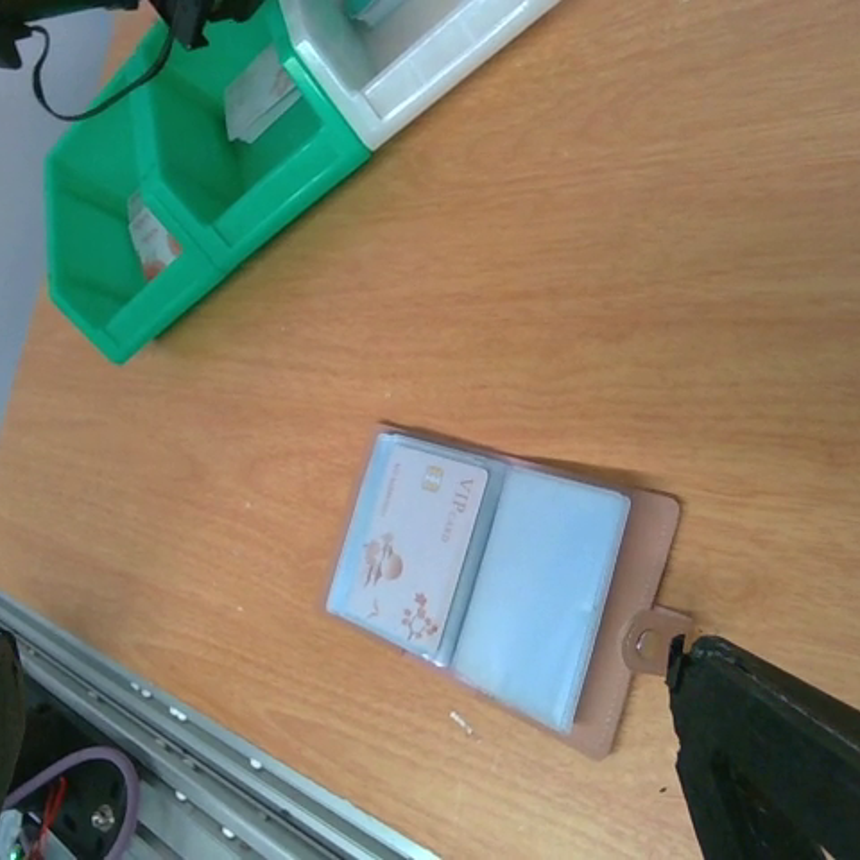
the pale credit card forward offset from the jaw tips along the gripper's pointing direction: 202 mm
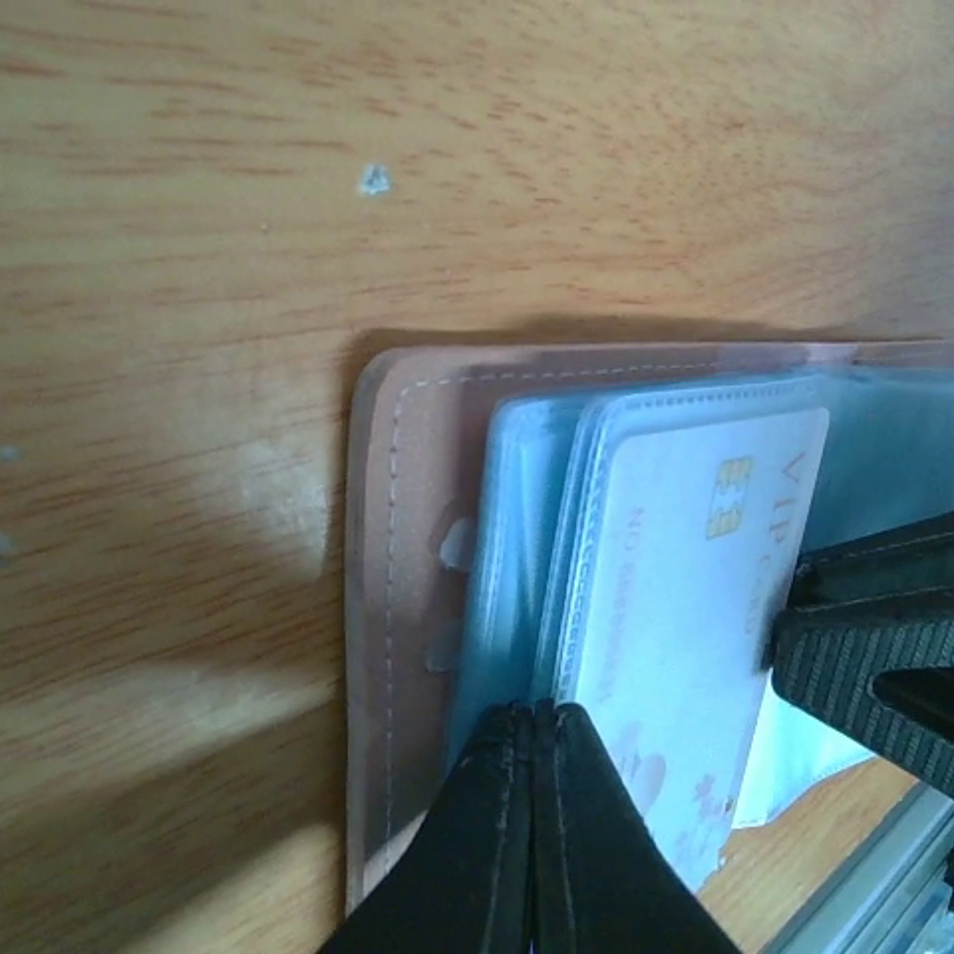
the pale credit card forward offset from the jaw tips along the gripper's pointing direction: 20 mm
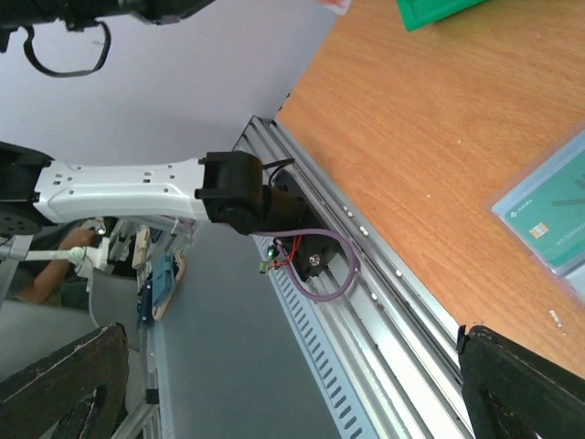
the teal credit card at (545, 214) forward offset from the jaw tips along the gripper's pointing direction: 171 mm
